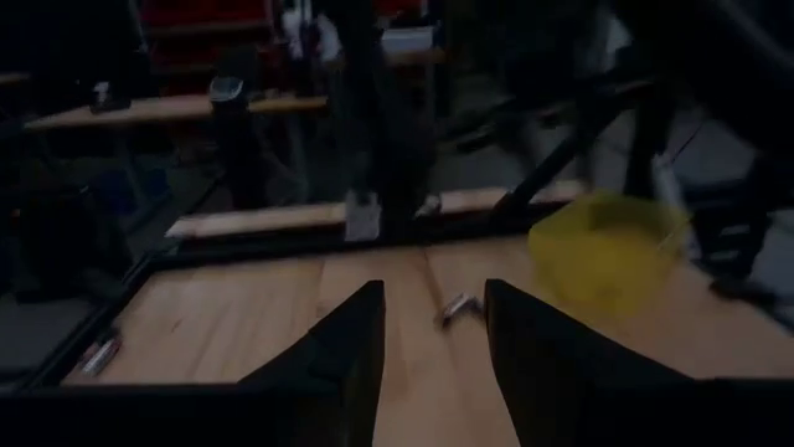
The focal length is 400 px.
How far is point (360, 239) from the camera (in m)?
0.580
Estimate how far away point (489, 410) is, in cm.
33.0
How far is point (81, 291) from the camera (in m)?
2.027
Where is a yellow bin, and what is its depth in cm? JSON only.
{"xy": [602, 273], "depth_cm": 43.8}
